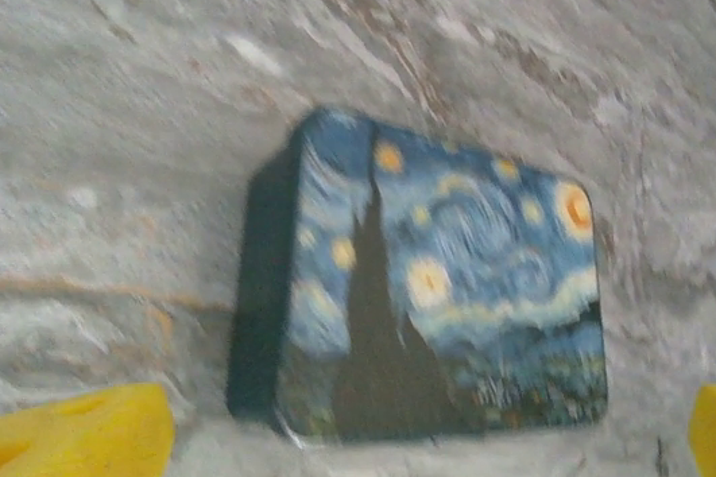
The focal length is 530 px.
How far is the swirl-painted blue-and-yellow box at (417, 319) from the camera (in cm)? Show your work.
Real size: about 12.5 cm
Edges: (417, 135), (417, 437)
Apparent size = 437 - 135 = 302 px
Depth = focal length * real size / apparent size = 530 * 12.5 / 302 = 21.9 cm
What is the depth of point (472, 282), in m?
0.23
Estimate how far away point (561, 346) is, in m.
0.26
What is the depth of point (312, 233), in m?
0.20
